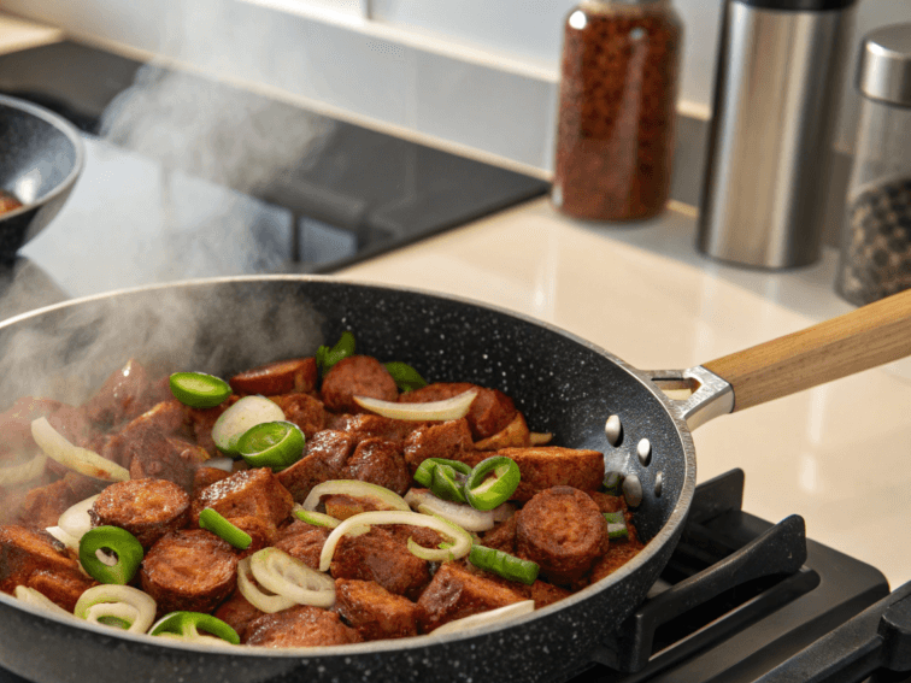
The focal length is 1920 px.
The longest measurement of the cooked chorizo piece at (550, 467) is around five centimetres.
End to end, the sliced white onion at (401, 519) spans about five centimetres.
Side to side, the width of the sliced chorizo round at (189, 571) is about three centimetres.
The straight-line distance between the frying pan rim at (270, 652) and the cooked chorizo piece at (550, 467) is eighteen centimetres.
